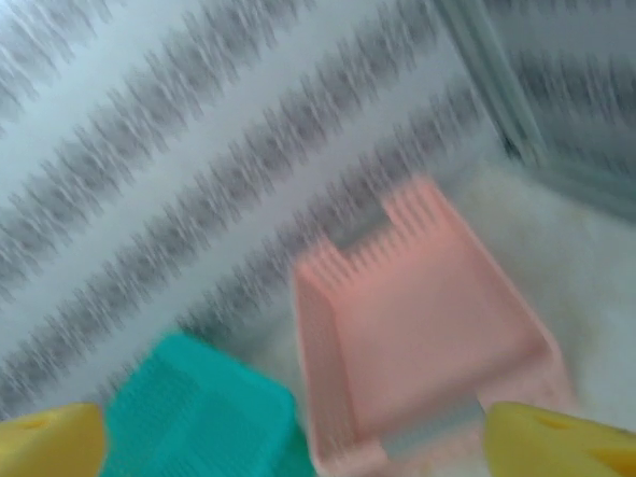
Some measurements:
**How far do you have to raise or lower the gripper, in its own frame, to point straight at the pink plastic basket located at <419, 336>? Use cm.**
down by 19.9 centimeters

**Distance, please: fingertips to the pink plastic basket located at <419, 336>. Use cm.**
39.3 centimeters

